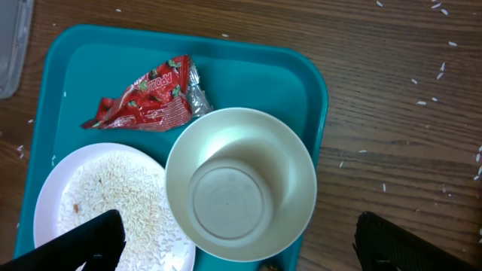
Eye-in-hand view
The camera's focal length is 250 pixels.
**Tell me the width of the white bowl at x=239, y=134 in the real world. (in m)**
Roughly 0.116 meters.

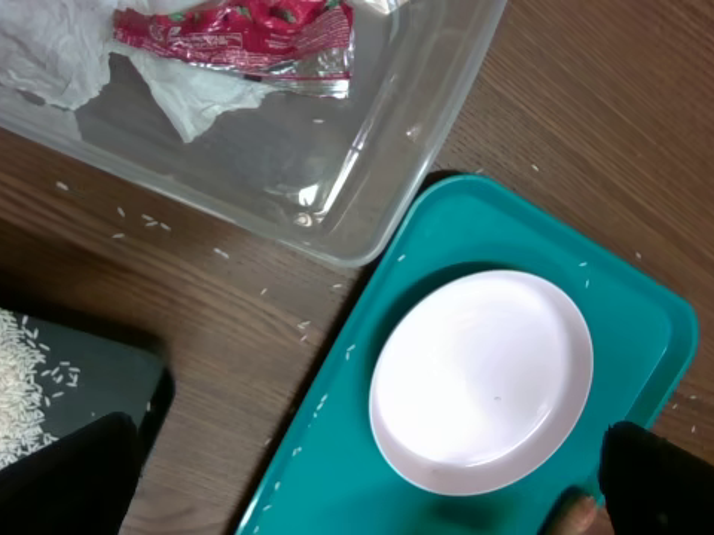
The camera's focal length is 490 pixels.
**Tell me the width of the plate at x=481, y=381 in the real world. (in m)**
Roughly 0.192 meters.

